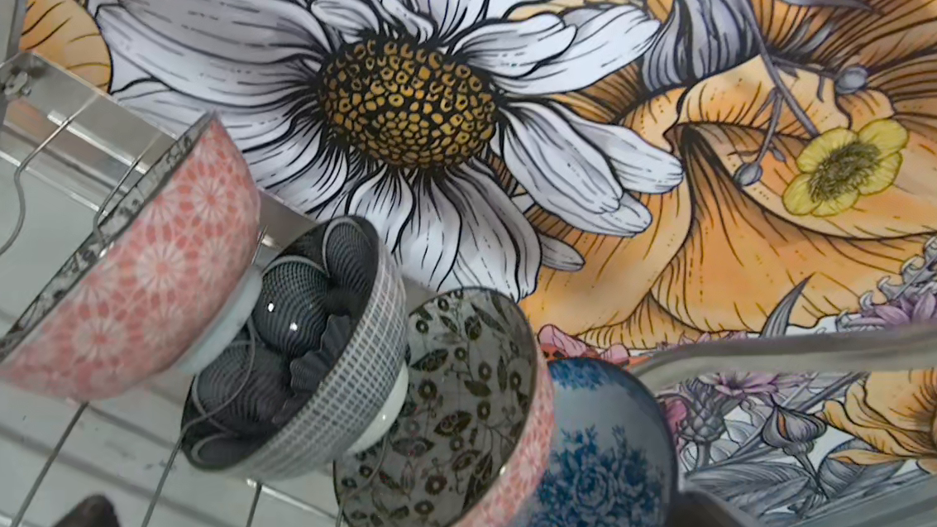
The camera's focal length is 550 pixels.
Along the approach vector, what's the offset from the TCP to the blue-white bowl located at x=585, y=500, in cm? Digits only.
13.8
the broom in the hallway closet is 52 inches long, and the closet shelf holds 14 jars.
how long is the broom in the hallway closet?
the broom is 52 inches long.
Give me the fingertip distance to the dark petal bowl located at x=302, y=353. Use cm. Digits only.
19.5
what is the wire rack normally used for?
it's normally used to hold dishes while they dry.
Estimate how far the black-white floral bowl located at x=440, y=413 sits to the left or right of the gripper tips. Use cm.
right by 2.8
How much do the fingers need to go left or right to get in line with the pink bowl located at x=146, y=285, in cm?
left by 7.3
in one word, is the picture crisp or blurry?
blurry
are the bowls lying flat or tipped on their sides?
tipped on their sides
